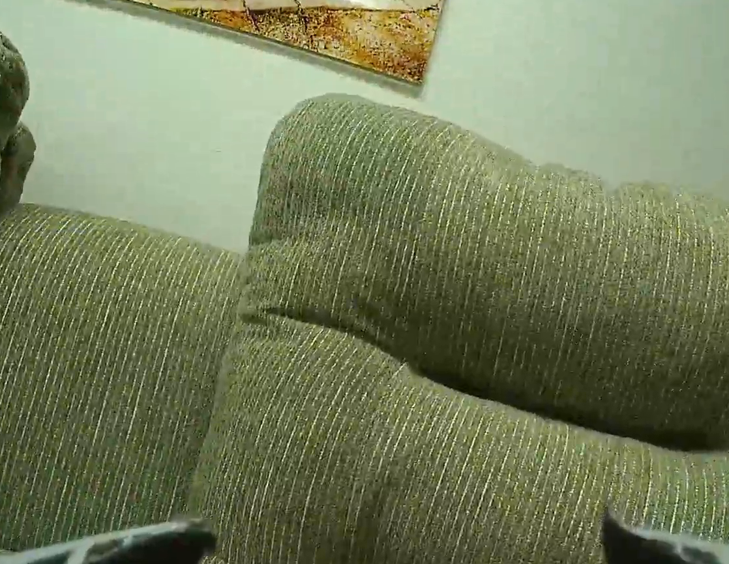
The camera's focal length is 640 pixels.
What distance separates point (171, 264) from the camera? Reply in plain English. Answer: From the lens, point (171, 264) is about 72.5 cm away.
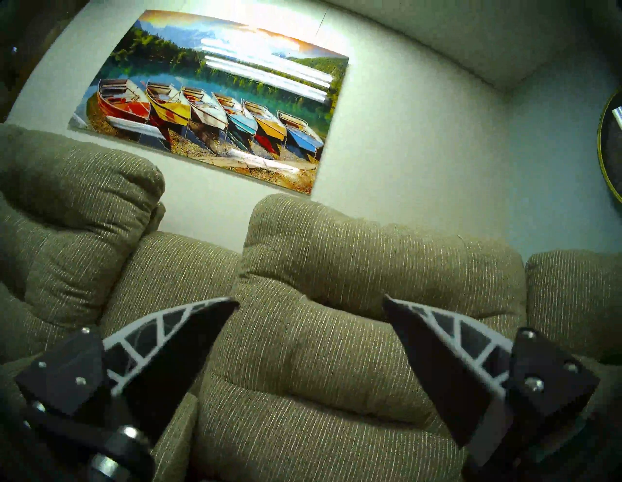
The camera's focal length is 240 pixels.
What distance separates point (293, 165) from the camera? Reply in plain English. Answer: From the lens, point (293, 165) is about 102.3 cm away.
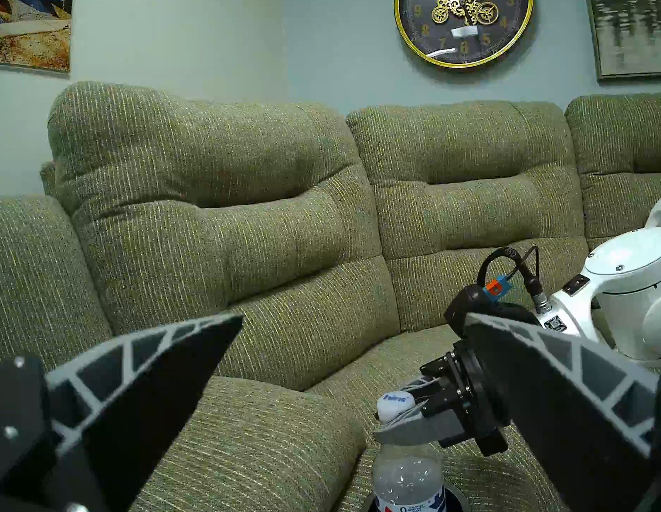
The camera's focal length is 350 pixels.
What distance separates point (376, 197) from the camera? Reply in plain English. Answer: From the lens, point (376, 197) is about 96.0 cm away.
